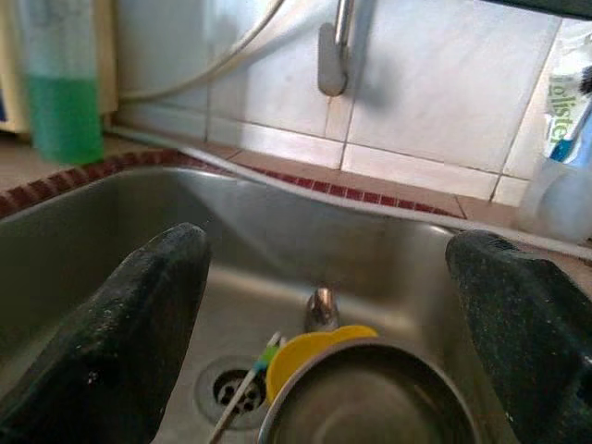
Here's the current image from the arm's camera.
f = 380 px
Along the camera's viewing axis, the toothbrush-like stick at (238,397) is 34 centimetres out.
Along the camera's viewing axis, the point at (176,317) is 8 centimetres out.
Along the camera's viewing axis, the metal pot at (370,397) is 27 centimetres out.
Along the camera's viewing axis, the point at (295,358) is 31 centimetres out.
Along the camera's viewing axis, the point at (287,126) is 49 centimetres out.
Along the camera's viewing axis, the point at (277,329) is 42 centimetres out.
